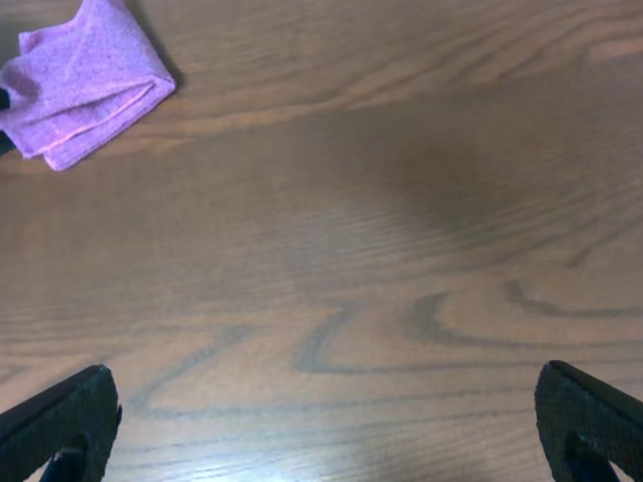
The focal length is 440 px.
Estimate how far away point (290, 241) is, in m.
0.366
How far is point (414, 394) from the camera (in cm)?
32.3
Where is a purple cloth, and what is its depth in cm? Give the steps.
Pixel: (86, 81)
Opposite edges: (2, 129), (143, 35)
Span in pixels = sqrt((143 - 2)^2 + (129 - 35)^2) = 169 px
Real span ≈ 15.1 cm
Depth = focal length * real span / span in pixels = 440 * 15.1 / 169 = 39.3 cm
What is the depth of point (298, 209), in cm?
37.3
